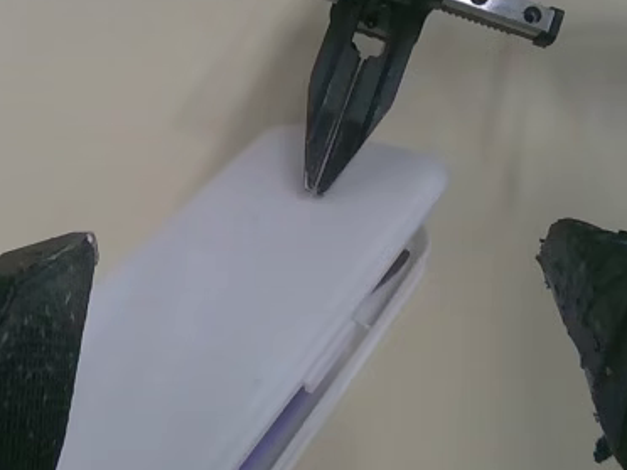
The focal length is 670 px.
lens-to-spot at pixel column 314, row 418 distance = 24 centimeters
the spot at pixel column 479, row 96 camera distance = 37 centimeters
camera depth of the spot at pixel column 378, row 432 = 25 centimeters
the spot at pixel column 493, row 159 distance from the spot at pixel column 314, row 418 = 17 centimeters
